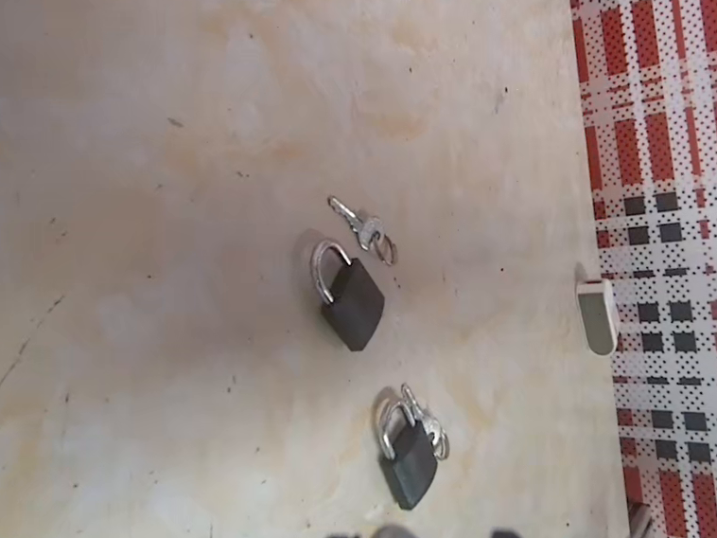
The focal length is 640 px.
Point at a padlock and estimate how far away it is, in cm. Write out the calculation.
Pixel: (347, 295)
Opposite edges: (314, 249), (373, 333)
Apparent span = √((373 - 314)² + (333 - 249)²) = 103 px
Physical span ≈ 4.8 cm
Depth = focal length · physical span / apparent span = 640 · 4.8 / 103 = 29.8 cm
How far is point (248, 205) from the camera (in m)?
0.269
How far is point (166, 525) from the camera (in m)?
0.223
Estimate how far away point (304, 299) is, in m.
0.291
